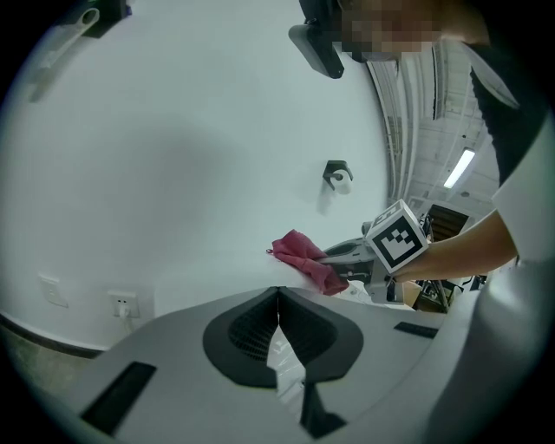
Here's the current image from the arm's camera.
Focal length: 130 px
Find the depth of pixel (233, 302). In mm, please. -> 79 mm, roughly.
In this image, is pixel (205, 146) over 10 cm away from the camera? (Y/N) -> Y.
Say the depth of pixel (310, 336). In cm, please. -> About 6.5 cm.
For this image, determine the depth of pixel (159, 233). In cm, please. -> It's about 25.6 cm away.
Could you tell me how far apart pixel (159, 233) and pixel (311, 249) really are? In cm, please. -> Somewhere around 35.6 cm.
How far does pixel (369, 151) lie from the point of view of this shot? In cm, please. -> Pixel (369, 151) sits about 108.8 cm away.
